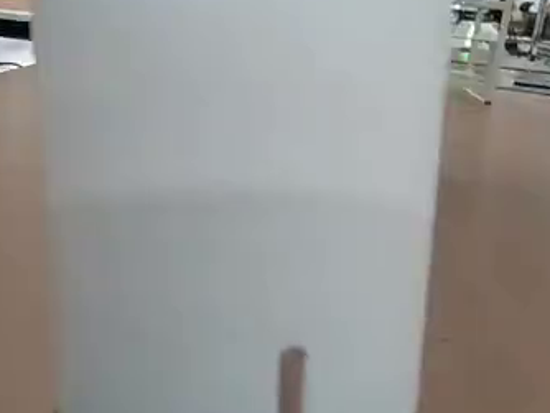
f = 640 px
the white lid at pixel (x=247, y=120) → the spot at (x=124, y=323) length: 3 centimeters.
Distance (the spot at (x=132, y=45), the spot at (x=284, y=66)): 2 centimeters.
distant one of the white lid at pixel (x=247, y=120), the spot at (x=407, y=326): The spot at (x=407, y=326).
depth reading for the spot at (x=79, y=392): 9 centimeters.
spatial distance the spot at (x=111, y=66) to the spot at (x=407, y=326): 6 centimeters.
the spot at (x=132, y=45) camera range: 8 centimeters.
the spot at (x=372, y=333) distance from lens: 9 centimeters.
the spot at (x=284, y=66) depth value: 8 centimeters.
